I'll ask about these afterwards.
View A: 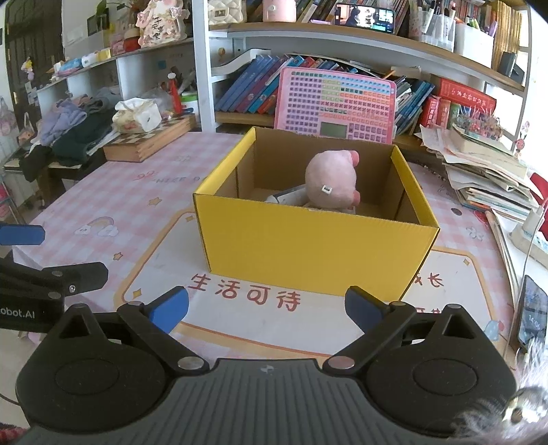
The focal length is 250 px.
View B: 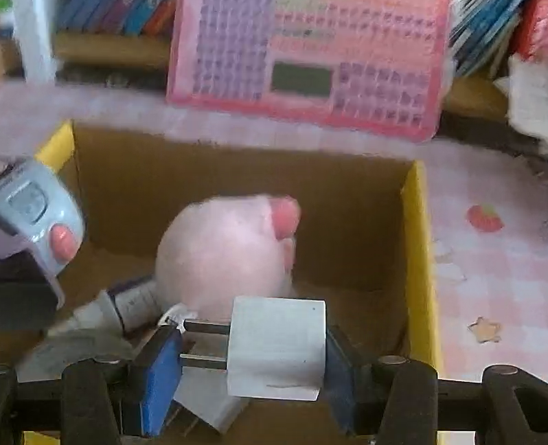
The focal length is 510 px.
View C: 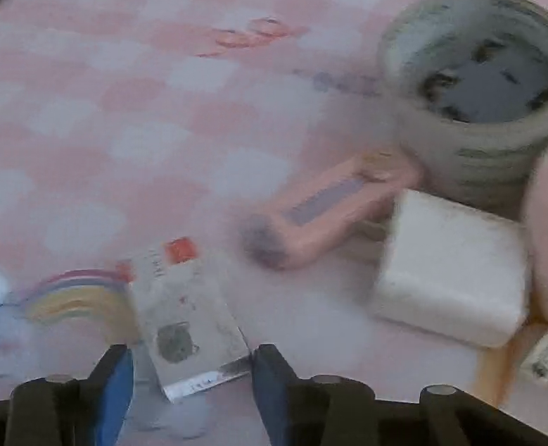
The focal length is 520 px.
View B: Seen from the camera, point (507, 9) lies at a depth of 0.549m.
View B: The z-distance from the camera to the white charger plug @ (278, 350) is 0.133m.
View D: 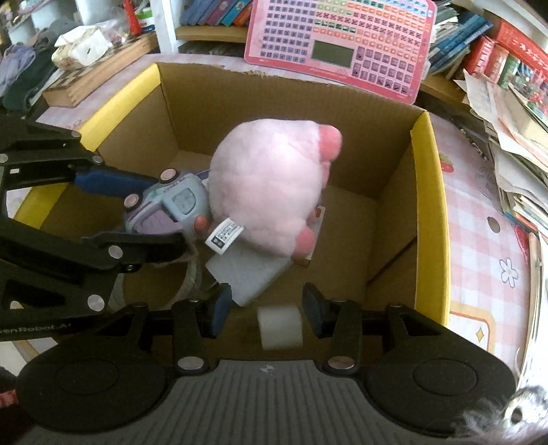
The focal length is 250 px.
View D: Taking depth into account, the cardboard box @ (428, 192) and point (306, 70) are 0.364m apart.
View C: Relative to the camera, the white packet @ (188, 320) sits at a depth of 0.161m.
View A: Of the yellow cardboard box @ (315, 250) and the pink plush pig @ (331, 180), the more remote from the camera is the pink plush pig.
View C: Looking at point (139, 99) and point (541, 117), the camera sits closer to point (541, 117).
